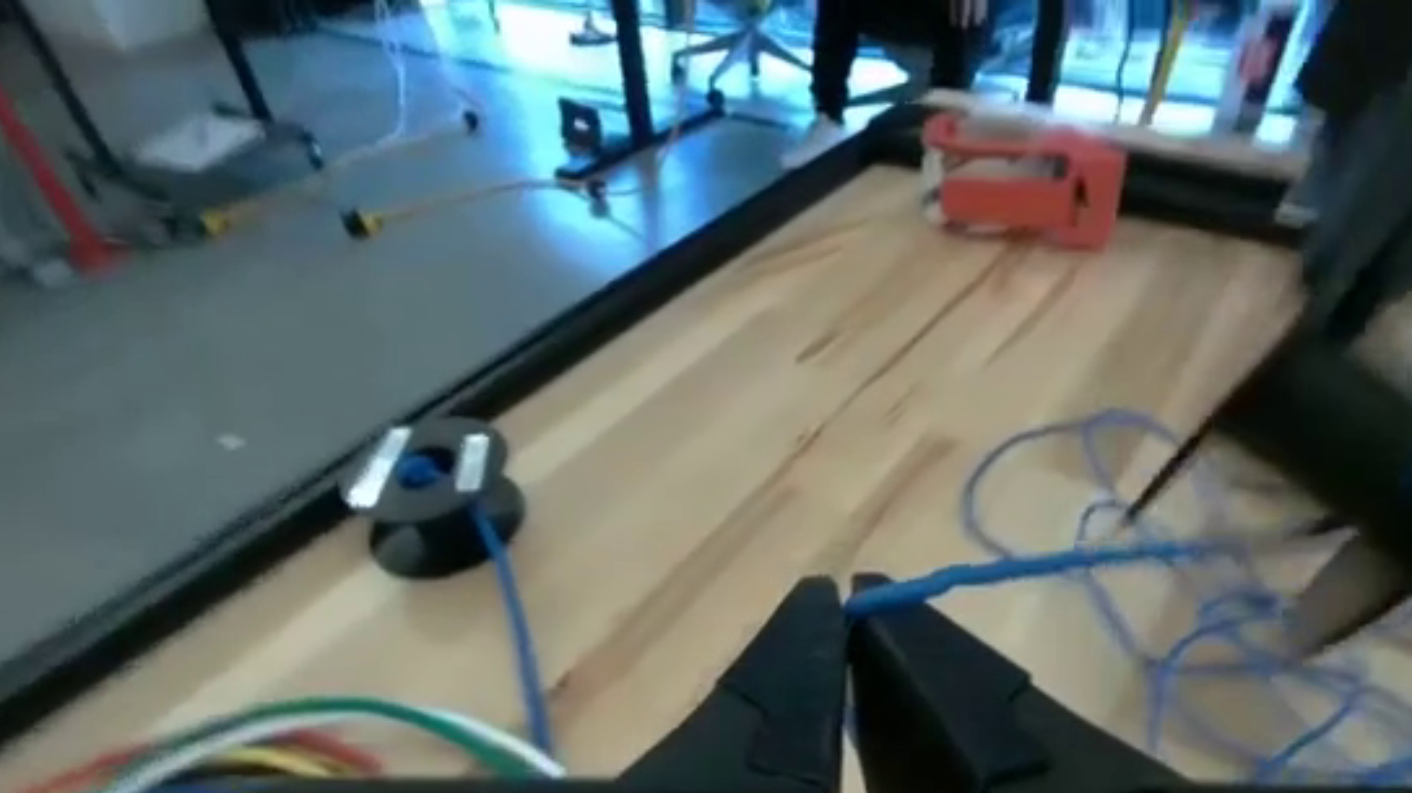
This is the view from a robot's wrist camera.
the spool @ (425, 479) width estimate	5.3 centimeters
